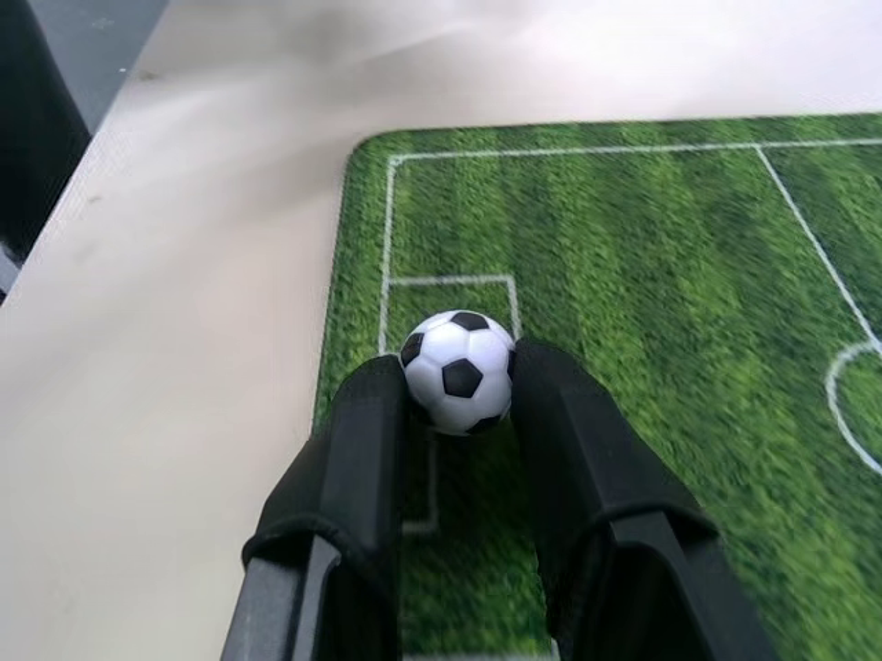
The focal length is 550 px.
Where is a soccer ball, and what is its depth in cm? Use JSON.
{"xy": [458, 357], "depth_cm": 8.9}
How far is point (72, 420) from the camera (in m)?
0.118
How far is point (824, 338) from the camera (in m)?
0.120
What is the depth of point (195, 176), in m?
0.166
